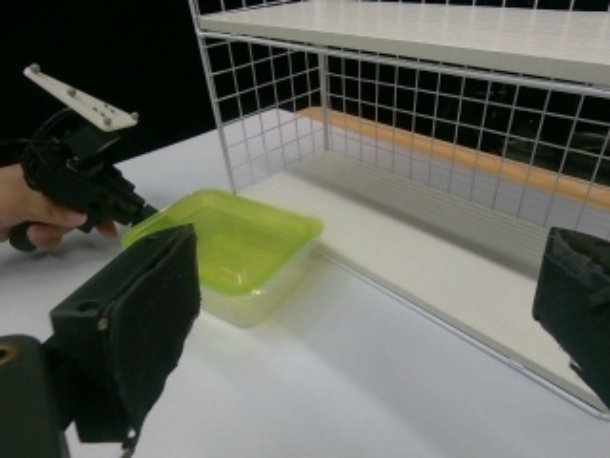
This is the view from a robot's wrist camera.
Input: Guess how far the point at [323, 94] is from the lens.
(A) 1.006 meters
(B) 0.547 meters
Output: B
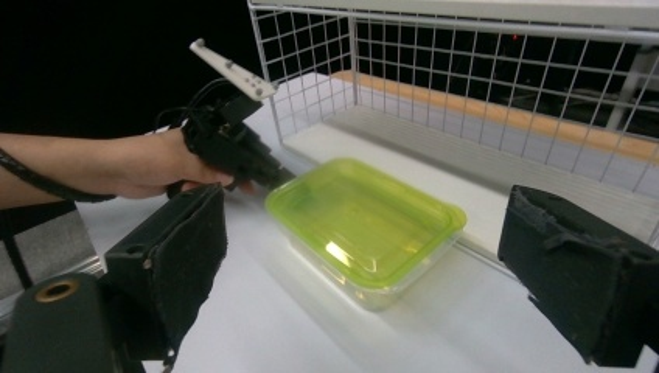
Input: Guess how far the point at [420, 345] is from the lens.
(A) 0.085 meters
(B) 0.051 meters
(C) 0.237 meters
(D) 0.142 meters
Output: C
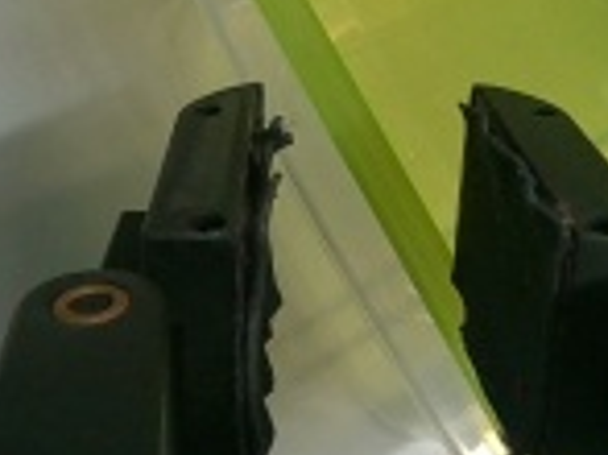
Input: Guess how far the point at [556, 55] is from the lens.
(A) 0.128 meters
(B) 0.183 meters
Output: B
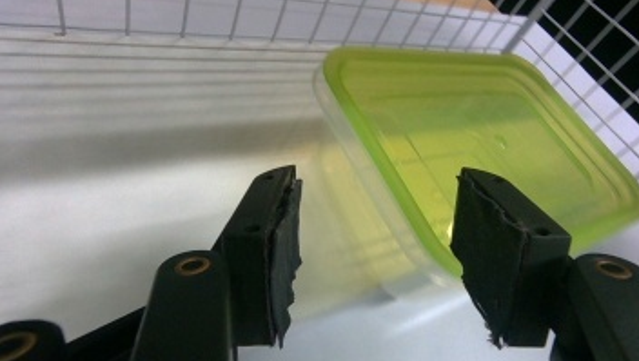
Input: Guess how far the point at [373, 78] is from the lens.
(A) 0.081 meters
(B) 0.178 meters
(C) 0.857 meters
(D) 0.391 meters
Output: B
